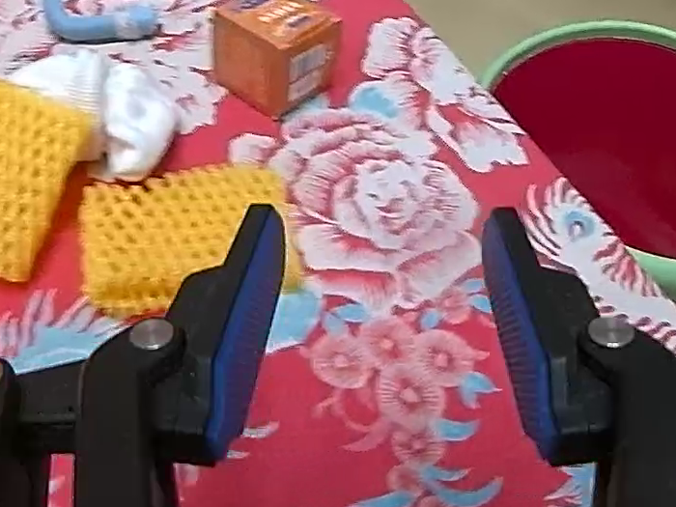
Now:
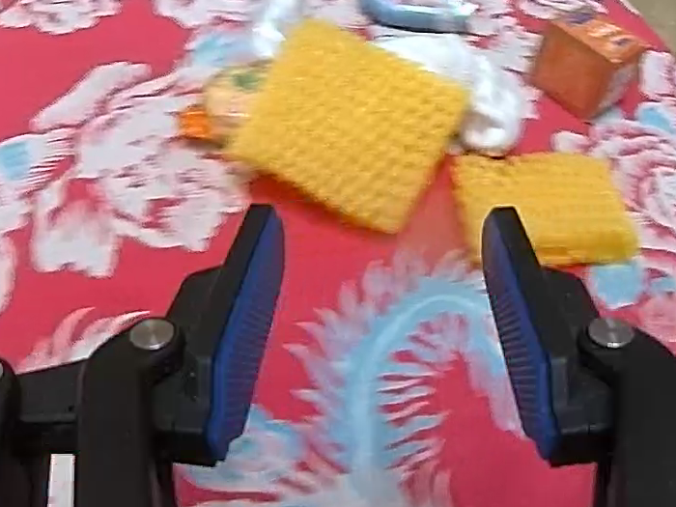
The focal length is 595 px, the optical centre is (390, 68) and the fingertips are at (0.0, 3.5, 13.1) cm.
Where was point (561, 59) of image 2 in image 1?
[234, 51]
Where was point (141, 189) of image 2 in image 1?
out of view
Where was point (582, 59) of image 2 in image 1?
[252, 49]
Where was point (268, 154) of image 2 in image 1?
out of view
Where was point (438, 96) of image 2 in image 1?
[51, 125]
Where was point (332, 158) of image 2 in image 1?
out of view
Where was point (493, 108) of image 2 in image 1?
[126, 127]
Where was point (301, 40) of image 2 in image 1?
out of view
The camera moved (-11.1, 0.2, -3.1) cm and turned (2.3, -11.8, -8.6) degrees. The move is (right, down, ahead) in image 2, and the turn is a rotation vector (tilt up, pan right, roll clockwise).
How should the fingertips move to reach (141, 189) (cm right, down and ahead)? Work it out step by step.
Same point in image 1: out of view, so can't triangulate
Depth ≈ 23.3 cm
Right of the camera ≈ -10.5 cm
Down from the camera ≈ 5.1 cm
Offset = (right, down, depth) - fingertips = (-10.5, 5.1, 23.3) - (0.0, 3.5, 13.1) = (-10.5, 1.6, 10.2) cm
Between the fingers? no
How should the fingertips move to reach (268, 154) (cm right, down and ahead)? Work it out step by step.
Same point in image 1: out of view, so can't triangulate
Depth ≈ 23.2 cm
Right of the camera = (x - centre x) · depth / focal length = (268 - 390) · 23.2 / 595 = -4.8 cm
Down from the camera = (y - centre y) · depth / focal length = (154 - 68) · 23.2 / 595 = 3.4 cm
Offset = (right, down, depth) - fingertips = (-4.8, 3.4, 23.2) - (0.0, 3.5, 13.1) = (-4.8, -0.1, 10.1) cm
Between the fingers? no
